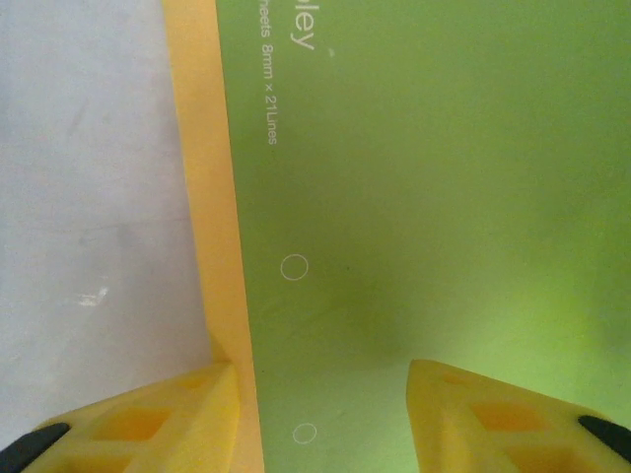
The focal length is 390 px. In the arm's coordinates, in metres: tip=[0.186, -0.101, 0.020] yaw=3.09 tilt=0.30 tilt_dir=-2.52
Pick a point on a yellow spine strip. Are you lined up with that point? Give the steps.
Yellow spine strip: at (212, 197)
Going straight down, the gripper lands at: (322, 380)
Error right in the image: about -0.022 m
Error up in the image: about 0.045 m
Image right, in the arm's axes = (cos(yaw), sin(yaw)) = (cos(3.09), sin(3.09)) = (-0.999, 0.052)
Image up, in the arm's axes = (-sin(yaw), cos(yaw)) = (-0.052, -0.999)
Move = error right * image right + error up * image up = -0.022 * (-0.999, 0.052) + 0.045 * (-0.052, -0.999) = (0.020, -0.046) m
New position = tip + move = (0.186, -0.101) + (0.020, -0.046) = (0.206, -0.147) m
Distance to move = sqrt(0.020^2 + (-0.046)^2) = 0.050 m
Lined up (within 0.02 m)? 0.050 >= 0.02, so no
